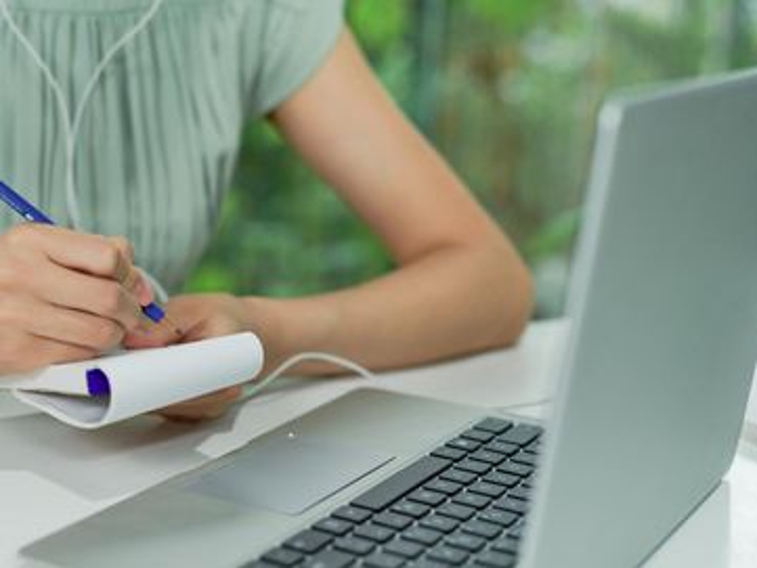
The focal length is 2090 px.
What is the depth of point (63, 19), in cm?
172.3
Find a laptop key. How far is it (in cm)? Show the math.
Pixel: (401, 483)
Edge pixels: (355, 506), (445, 460)
Size in pixels = √((445 - 355)² + (506 - 460)²) = 101 px
Real size ≈ 6.2 cm
Distance from the camera = focal length · real size / size in pixels = 2090 · 6.2 / 101 = 128.3 cm
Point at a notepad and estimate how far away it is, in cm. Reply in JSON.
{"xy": [133, 380], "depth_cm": 130.9}
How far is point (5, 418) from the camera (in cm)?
147.0
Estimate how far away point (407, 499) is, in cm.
125.2
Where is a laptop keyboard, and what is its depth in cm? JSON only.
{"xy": [412, 543], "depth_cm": 118.1}
